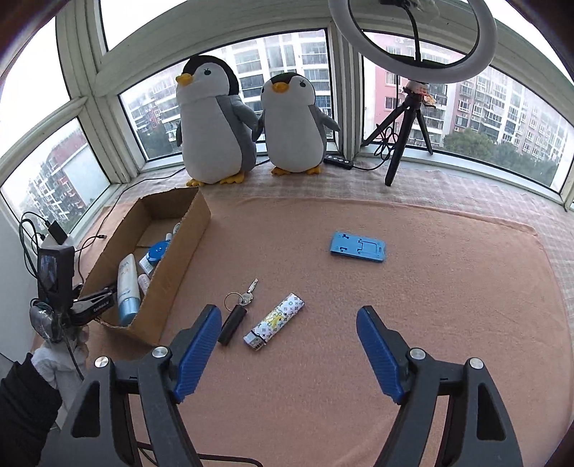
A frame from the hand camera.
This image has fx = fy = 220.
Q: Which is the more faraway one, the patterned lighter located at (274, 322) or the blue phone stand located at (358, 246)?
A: the blue phone stand
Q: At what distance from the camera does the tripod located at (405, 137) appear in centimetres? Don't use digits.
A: thirty-four centimetres
